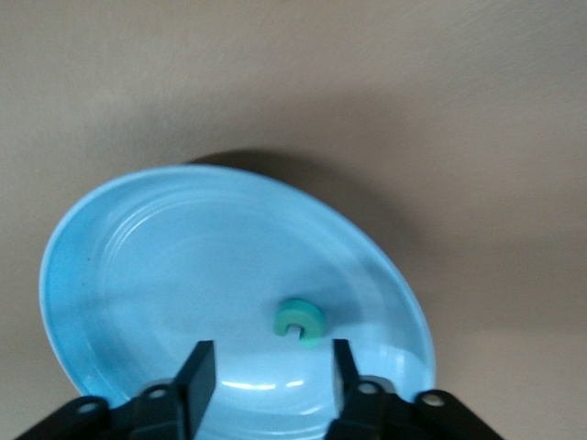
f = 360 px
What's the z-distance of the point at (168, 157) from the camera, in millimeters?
Approx. 163mm
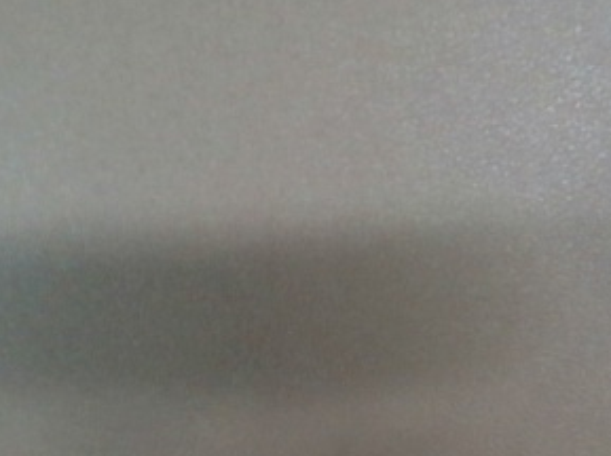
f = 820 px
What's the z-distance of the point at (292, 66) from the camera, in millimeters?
Approx. 149mm
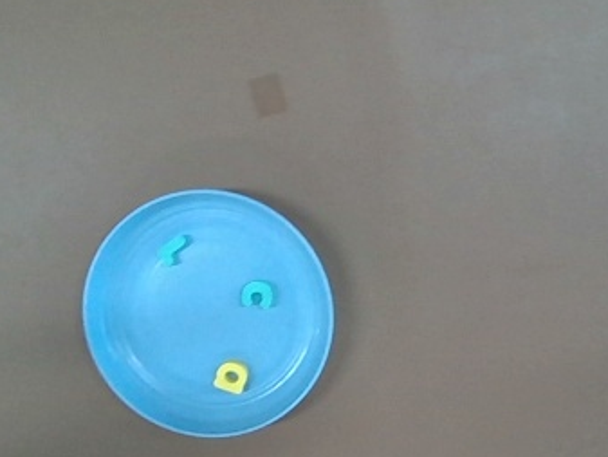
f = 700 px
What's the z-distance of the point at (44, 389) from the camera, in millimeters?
Approx. 587mm
